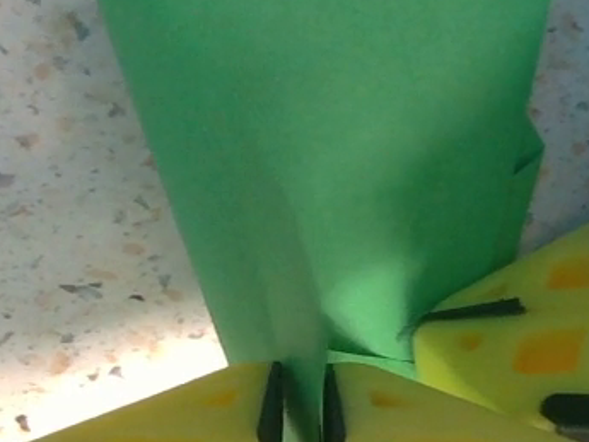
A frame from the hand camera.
1. Estimate how far from the lens the paper at pixel (328,50) is. In centimetres, please. Format: JSON
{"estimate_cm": 10.8}
2. i need the depth for point (490,207)
In centimetres, please. Format: JSON
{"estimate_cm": 12.4}
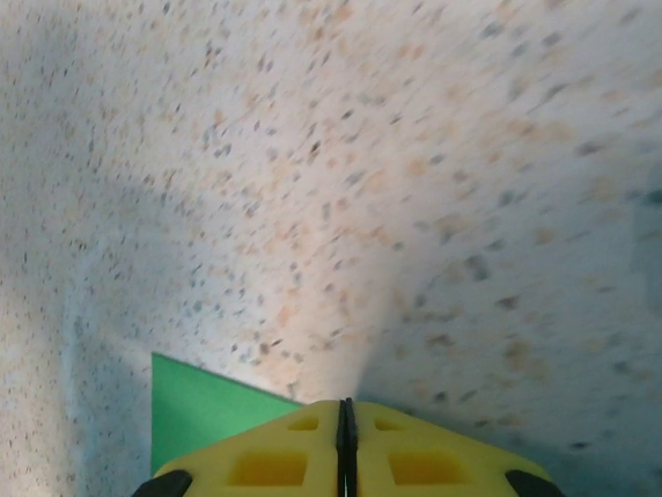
3. Estimate how far from the lens the paper at pixel (206,419) is. In centimetres, please. Format: JSON
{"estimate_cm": 13.0}
4. i need the depth for point (560,292)
In centimetres, please. Format: JSON
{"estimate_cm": 7.0}
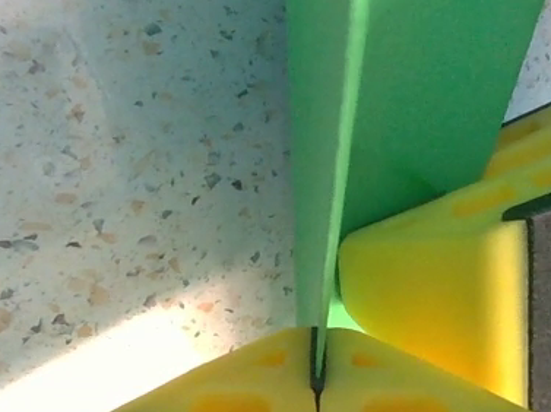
5. Estimate how far from the lens the speckled beige table at pixel (35,94) is. In centimetres, please. Format: JSON
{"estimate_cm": 10.0}
6. i need the depth for point (474,24)
In centimetres, please. Format: JSON
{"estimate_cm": 10.1}
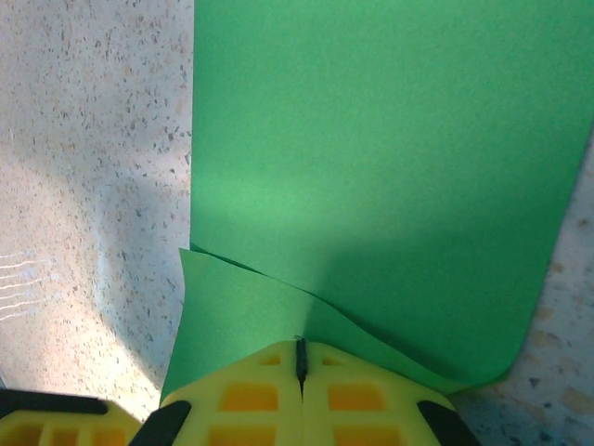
7. Estimate how far from the lens point (157,254) is. In centimetres, please. Format: JSON
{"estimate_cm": 14.4}
8. i need the depth for point (6,243)
In centimetres, please. Format: JSON
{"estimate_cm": 33.3}
